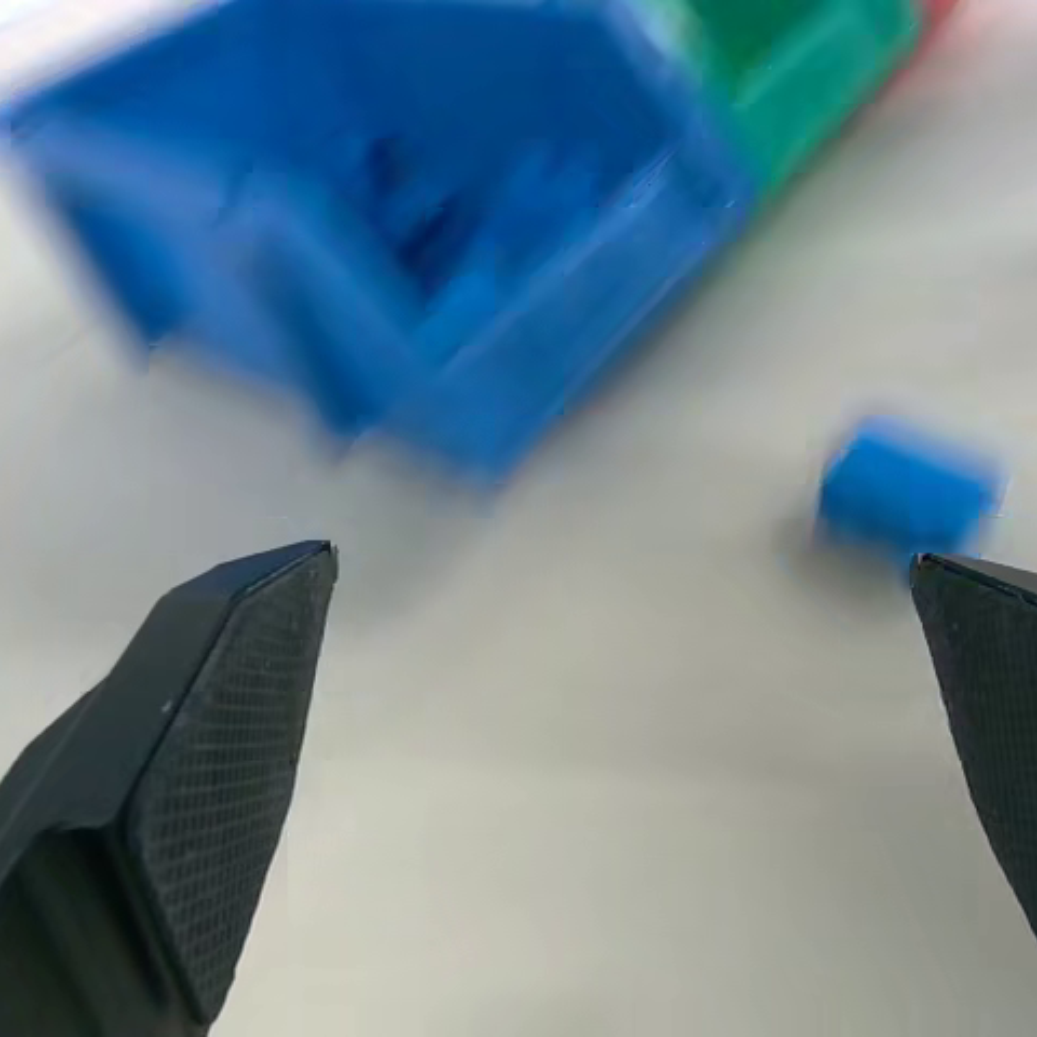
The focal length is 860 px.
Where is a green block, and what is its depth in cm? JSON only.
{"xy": [791, 65], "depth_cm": 23.6}
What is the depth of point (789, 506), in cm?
18.4
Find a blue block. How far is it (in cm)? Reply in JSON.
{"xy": [901, 495], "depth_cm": 17.1}
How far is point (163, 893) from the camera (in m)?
0.060
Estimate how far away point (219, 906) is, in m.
0.068
